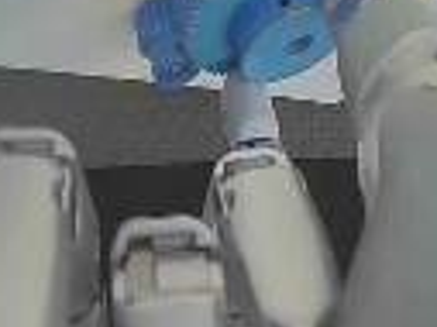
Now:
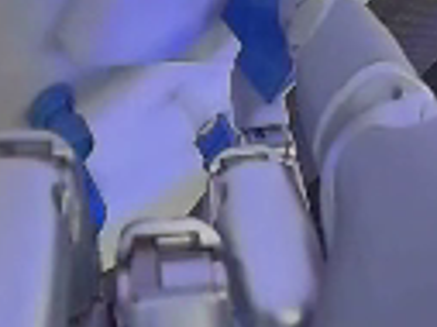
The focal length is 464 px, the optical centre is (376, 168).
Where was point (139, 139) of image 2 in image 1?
out of view
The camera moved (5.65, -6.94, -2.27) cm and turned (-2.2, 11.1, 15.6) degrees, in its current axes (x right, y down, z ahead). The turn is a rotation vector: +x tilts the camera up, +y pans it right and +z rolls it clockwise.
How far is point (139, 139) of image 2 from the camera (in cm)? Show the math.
Match in image 1: out of view, so can't triangulate
Depth by eye ≈ 16.9 cm
